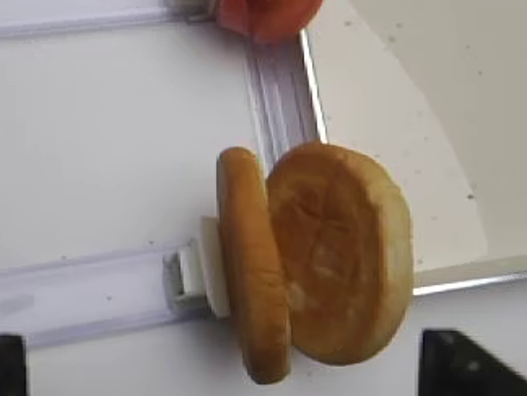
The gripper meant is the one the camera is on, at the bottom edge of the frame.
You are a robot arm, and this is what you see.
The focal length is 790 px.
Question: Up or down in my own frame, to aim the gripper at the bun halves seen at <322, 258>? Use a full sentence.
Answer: For pointing at the bun halves seen at <322, 258>, the required vertical shift in the end effector's frame is down.

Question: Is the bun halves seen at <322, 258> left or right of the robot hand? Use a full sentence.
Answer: From the hand's current position, the bun halves seen at <322, 258> is to the right.

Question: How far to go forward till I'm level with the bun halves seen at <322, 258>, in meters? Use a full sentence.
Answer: The approach-axis offset between the TCP and the bun halves seen at <322, 258> is 0.179 meters.

